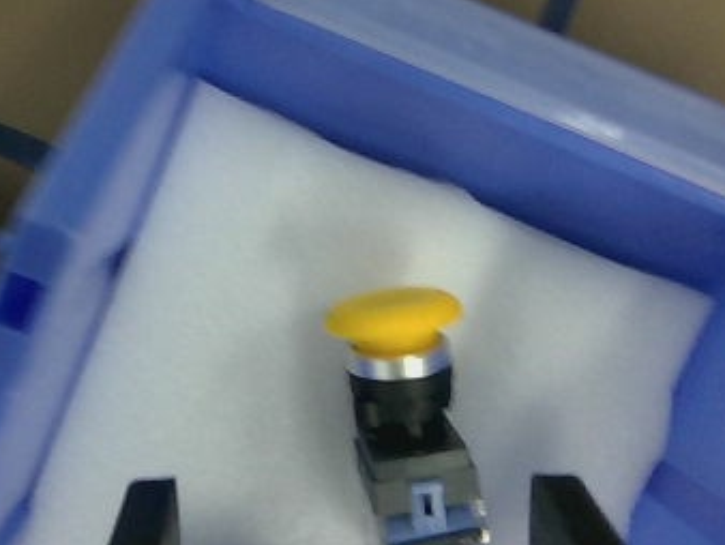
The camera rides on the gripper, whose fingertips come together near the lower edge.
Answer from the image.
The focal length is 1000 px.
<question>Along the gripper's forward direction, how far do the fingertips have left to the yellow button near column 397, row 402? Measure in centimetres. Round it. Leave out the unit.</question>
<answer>11</answer>
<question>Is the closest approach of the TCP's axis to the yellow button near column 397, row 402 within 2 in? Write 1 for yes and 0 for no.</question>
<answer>1</answer>
